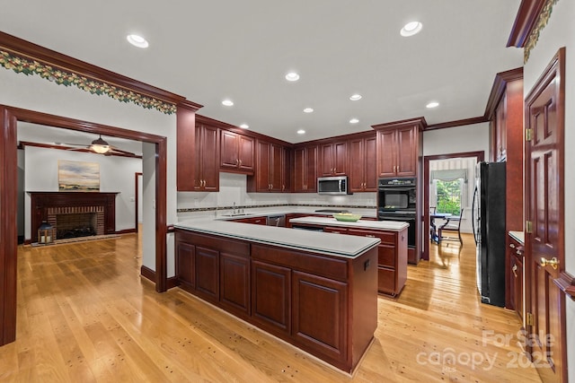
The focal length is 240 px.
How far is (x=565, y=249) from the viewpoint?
4.25 feet

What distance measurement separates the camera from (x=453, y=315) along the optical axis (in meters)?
2.58

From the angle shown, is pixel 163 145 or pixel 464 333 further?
pixel 163 145

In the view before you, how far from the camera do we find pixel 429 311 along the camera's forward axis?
2660 mm

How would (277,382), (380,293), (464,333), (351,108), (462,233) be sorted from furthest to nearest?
(462,233) > (351,108) > (380,293) > (464,333) > (277,382)

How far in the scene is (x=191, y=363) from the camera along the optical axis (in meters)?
1.87

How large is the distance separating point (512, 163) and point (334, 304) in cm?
255

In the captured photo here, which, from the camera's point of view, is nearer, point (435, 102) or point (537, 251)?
point (537, 251)

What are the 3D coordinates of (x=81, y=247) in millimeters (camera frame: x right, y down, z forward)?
(-4926, 1331, 5809)

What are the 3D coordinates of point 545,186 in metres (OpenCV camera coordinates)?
(1.68, -0.04, 1.58)

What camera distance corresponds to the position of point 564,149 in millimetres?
1316

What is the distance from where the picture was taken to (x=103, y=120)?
8.73ft

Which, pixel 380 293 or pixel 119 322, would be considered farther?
pixel 380 293

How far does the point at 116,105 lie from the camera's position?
9.08ft

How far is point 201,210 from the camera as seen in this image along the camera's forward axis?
446cm

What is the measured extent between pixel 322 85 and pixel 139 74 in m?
2.04

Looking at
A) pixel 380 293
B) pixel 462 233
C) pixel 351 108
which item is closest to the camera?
pixel 380 293

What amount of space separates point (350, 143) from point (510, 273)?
11.3 ft

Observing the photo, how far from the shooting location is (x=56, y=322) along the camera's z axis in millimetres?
2436

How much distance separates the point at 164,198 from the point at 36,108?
4.85 ft

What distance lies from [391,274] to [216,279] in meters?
2.09

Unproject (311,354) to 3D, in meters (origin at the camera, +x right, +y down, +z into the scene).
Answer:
(0.19, 1.30, 1.93)

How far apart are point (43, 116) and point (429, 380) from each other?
3862 millimetres
